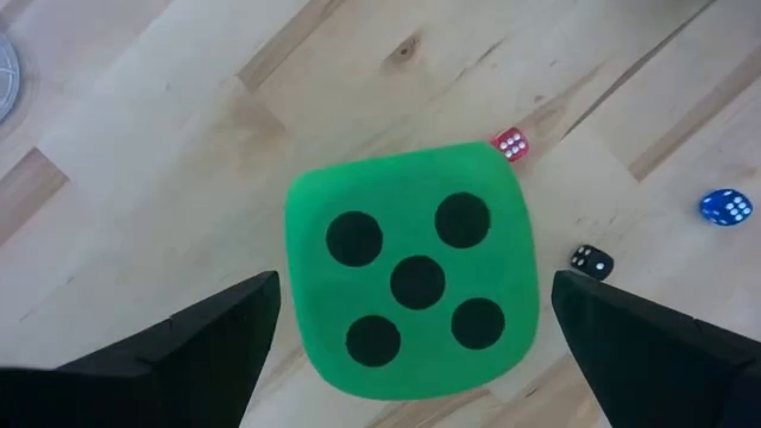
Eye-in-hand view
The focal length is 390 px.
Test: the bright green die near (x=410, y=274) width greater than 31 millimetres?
Yes.
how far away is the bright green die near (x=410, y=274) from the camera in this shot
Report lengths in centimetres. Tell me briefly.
From the viewpoint of this photo, the bright green die near (x=410, y=274) is 11.7 centimetres away.
